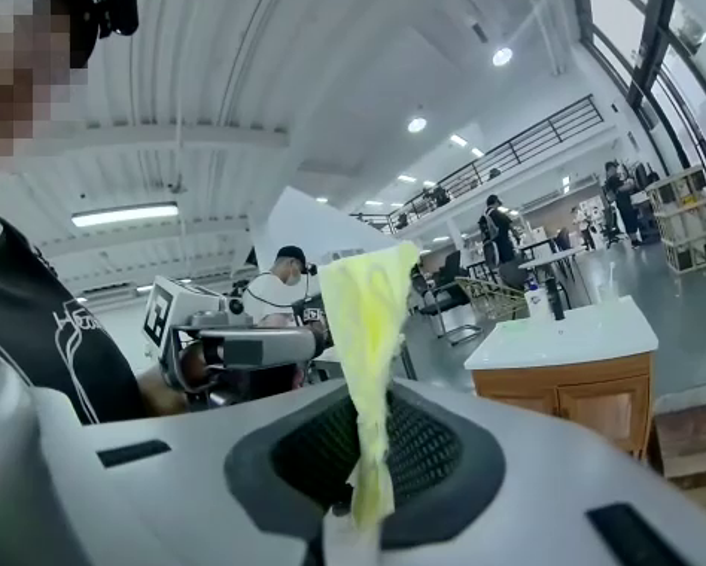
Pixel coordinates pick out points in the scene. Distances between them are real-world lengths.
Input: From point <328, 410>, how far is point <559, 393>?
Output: Roughly 0.80 meters
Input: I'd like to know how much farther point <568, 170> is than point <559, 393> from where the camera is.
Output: Roughly 3.33 meters
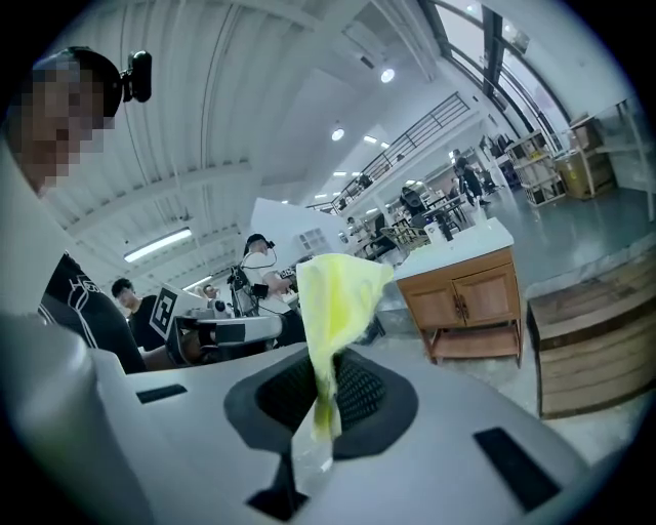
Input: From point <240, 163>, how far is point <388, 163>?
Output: Roughly 6.16 meters
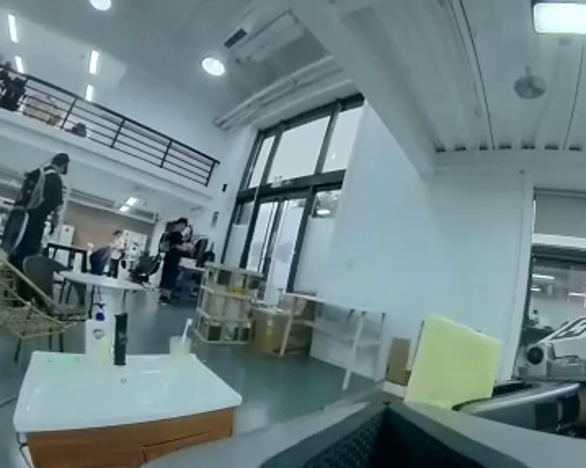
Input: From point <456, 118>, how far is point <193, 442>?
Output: Roughly 2.81 meters
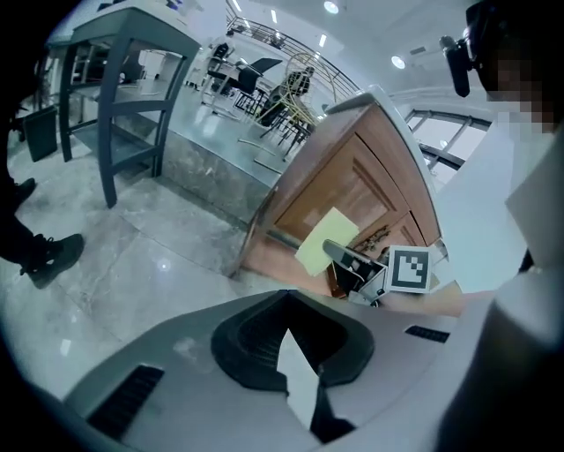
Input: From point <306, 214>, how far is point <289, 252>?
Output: Roughly 0.43 meters
